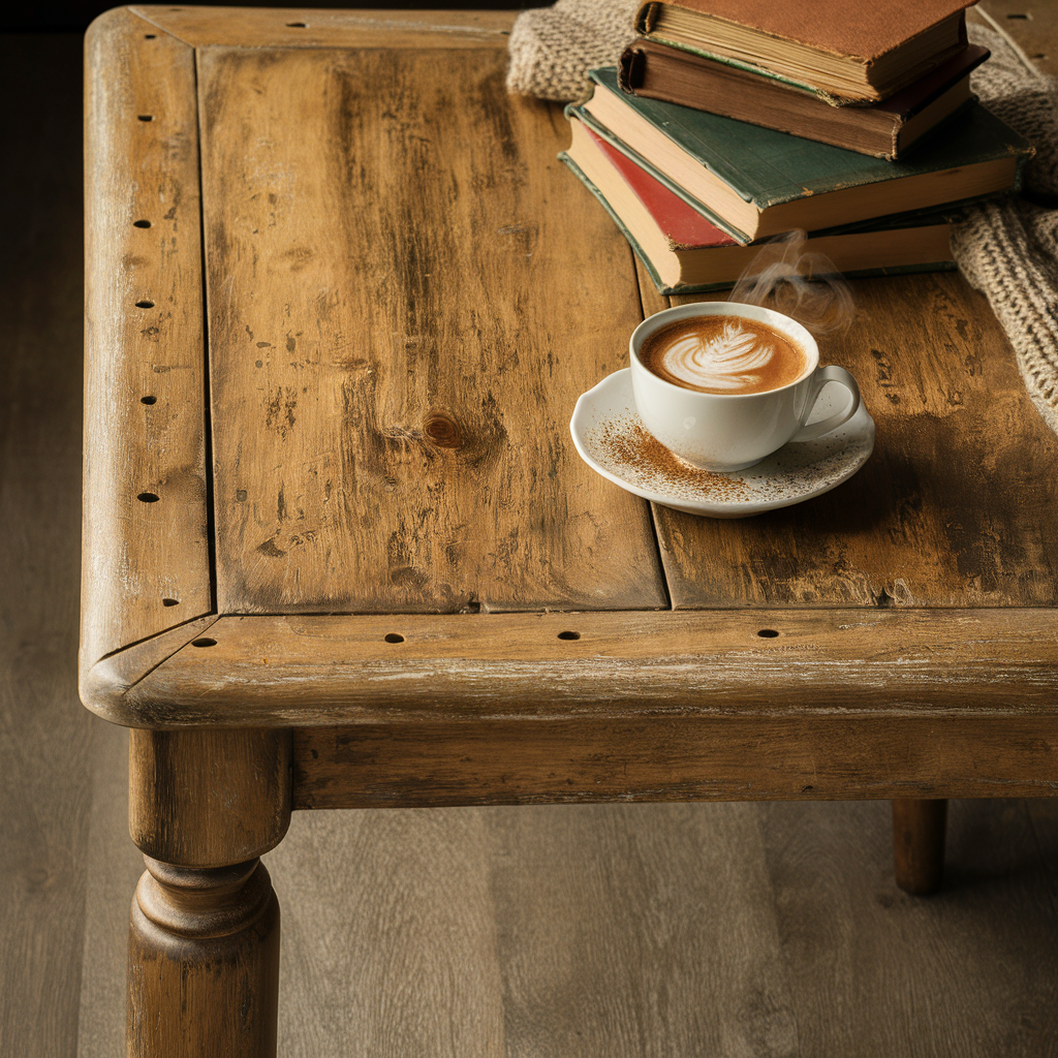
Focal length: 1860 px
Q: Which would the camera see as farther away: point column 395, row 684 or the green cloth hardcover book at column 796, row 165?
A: Checking point column 395, row 684 against the green cloth hardcover book at column 796, row 165, the farther from the camera turns out to be the green cloth hardcover book at column 796, row 165.
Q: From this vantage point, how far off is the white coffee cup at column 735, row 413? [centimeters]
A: Along the camera's viewing axis, the white coffee cup at column 735, row 413 is 84.4 cm out.
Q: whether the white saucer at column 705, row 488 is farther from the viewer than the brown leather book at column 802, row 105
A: no
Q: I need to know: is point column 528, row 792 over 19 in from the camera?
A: yes
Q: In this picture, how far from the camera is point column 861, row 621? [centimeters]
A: Along the camera's viewing axis, point column 861, row 621 is 82.3 cm out.
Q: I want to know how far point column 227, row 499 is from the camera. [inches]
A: Measured from the camera, point column 227, row 499 is 34.3 in away.
